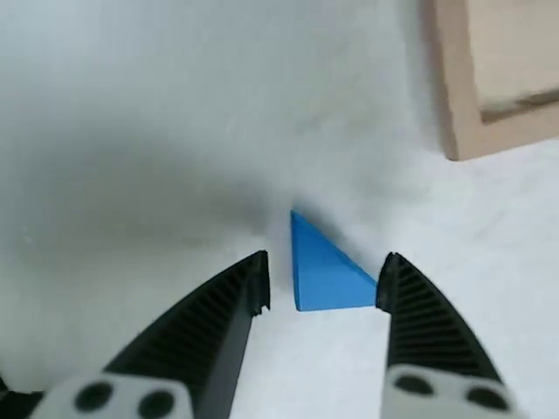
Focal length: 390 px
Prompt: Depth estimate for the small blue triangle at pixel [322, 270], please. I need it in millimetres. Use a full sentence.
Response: In this image, the depth of the small blue triangle at pixel [322, 270] is roughly 134 mm.

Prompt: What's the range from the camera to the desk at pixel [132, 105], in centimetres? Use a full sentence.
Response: The desk at pixel [132, 105] has a depth from the camera of 12.6 cm.

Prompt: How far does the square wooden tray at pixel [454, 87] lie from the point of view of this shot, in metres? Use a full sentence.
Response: The square wooden tray at pixel [454, 87] is at a depth of 0.122 m.

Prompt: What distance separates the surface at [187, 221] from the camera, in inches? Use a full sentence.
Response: In camera coordinates, the surface at [187, 221] has a depth of 5.3 in.

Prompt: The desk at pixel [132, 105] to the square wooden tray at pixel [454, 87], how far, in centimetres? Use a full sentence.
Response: The straight-line distance between the desk at pixel [132, 105] and the square wooden tray at pixel [454, 87] is 10.1 cm.

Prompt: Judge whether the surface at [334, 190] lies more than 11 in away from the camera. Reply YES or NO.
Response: NO.

